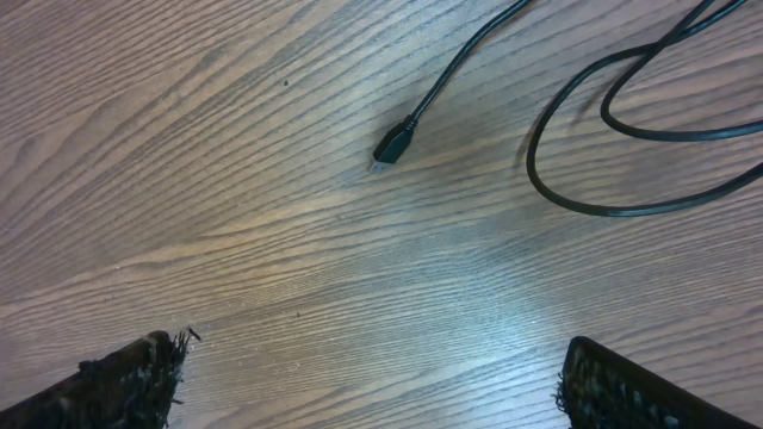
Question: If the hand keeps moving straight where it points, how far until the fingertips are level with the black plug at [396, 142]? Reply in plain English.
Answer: Looks like 18.2 centimetres.

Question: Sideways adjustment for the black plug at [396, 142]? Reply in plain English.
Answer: Close to 1.1 centimetres to the right.

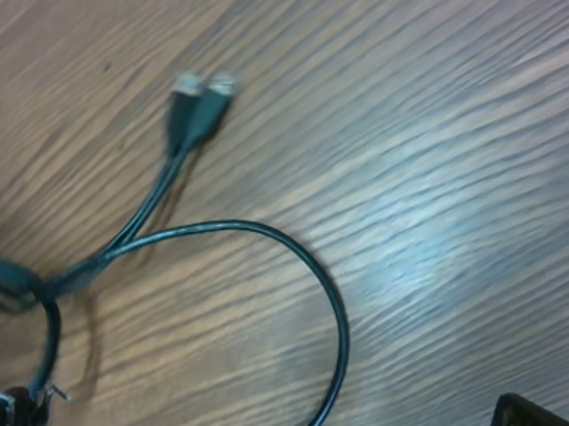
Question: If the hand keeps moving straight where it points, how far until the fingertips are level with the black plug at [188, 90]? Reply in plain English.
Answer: Looks like 20.7 centimetres.

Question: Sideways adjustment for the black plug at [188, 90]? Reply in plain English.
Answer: Close to 5.1 centimetres to the left.

